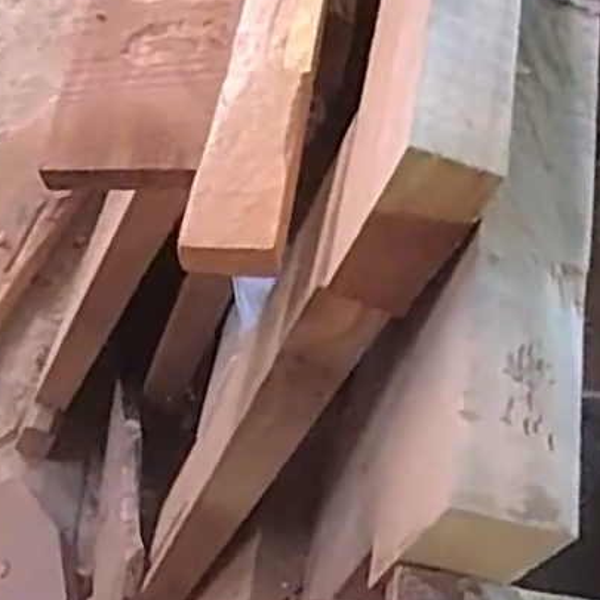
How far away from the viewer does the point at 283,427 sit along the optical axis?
47.1 centimetres

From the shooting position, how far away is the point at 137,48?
0.498 metres

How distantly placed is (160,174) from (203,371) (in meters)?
0.370

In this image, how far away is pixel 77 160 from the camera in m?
0.454

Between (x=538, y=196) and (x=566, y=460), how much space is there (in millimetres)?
94

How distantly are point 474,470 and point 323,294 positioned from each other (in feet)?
0.387

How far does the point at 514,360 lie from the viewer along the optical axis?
29.8 centimetres

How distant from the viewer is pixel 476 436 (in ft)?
0.931

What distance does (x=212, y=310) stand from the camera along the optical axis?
74.9 cm

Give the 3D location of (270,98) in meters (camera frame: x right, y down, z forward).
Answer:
(-0.014, -0.093, 0.434)

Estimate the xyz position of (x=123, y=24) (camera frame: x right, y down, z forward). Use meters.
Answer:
(-0.097, -0.150, 0.507)

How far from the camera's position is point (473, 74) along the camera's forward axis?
0.323 metres

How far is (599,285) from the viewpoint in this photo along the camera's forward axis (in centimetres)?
130.0

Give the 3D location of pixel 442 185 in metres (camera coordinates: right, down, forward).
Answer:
(0.045, -0.037, 0.309)

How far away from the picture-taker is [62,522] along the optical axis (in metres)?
1.129
